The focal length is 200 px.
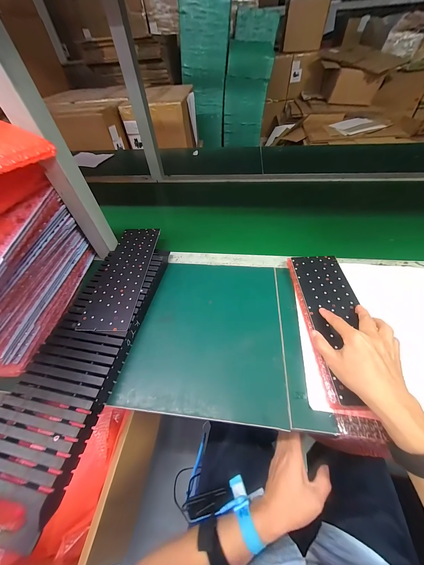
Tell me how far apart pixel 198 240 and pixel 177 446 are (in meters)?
0.90

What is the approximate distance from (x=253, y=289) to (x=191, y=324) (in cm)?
14.9

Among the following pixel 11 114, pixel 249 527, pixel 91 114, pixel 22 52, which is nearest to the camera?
pixel 249 527

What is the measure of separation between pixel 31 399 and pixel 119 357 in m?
0.13

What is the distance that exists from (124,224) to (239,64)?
2.02 m

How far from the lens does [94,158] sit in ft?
3.04

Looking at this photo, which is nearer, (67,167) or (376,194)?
(67,167)

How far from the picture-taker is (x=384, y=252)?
87.4cm

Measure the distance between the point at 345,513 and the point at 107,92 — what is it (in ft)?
7.81

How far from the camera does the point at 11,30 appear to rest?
1.34 meters

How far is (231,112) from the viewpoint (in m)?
2.00

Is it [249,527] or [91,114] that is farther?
[91,114]

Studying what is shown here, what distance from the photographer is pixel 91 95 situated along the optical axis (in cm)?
141.8

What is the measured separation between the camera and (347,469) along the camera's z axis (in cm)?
40.7

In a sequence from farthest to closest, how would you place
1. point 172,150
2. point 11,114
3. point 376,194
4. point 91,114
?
point 172,150
point 91,114
point 376,194
point 11,114

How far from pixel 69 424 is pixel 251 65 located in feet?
8.45

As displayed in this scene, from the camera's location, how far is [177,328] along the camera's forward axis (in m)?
0.37

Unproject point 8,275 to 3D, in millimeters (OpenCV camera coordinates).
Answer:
(-288, -10, 286)

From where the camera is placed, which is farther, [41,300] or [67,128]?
[67,128]

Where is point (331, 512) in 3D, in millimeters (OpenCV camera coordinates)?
(221, 426, 374)

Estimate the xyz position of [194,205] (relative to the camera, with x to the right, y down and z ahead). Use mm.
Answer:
(-78, -342, 899)

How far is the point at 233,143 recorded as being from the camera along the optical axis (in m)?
2.19

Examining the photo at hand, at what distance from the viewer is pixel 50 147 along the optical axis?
0.30m
